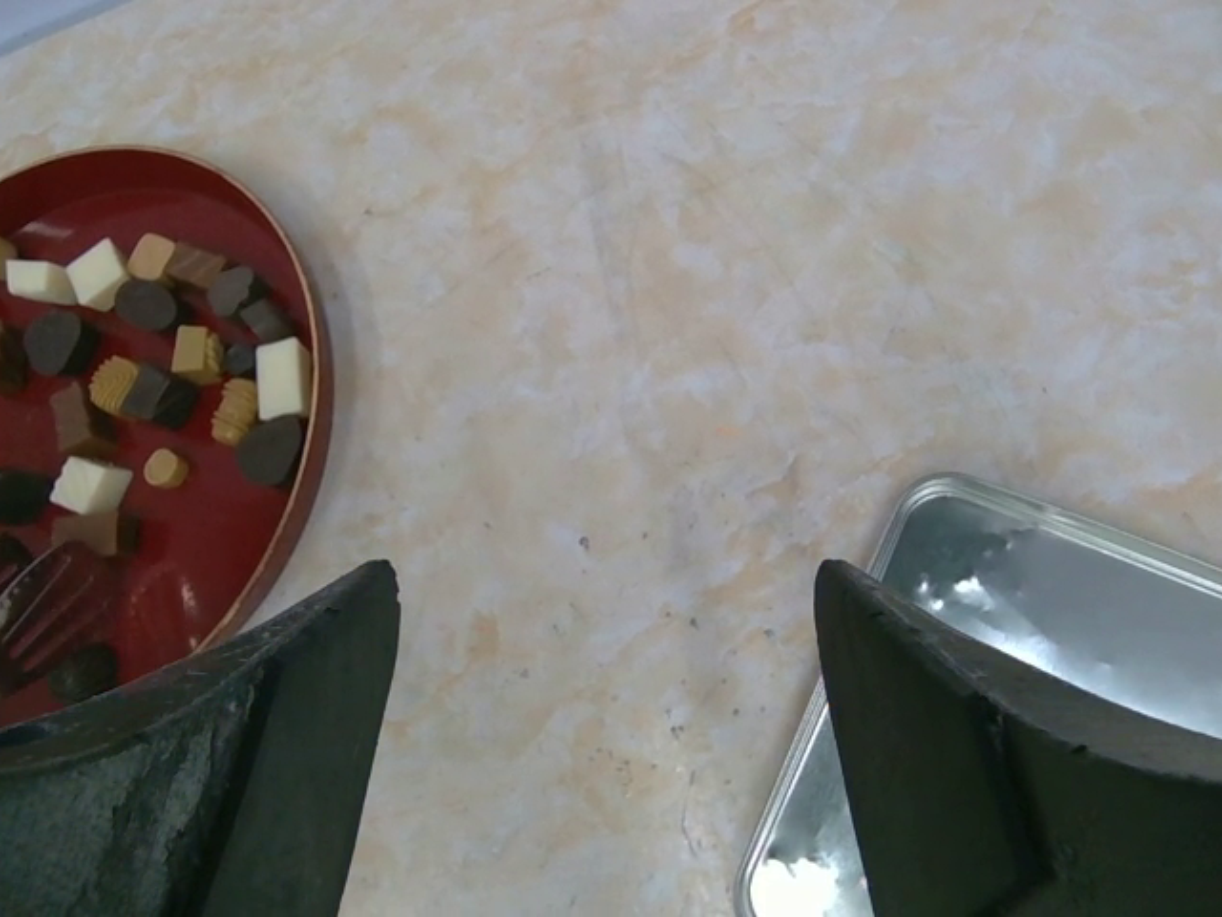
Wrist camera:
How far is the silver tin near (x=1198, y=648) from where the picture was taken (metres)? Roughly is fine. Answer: around 0.29 metres
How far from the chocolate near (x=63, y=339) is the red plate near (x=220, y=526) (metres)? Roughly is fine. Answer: around 0.13 metres
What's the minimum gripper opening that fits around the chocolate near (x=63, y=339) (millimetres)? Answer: around 35 millimetres
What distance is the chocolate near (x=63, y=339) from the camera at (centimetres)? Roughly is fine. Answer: around 41 centimetres
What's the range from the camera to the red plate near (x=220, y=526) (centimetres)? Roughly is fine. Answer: around 38 centimetres
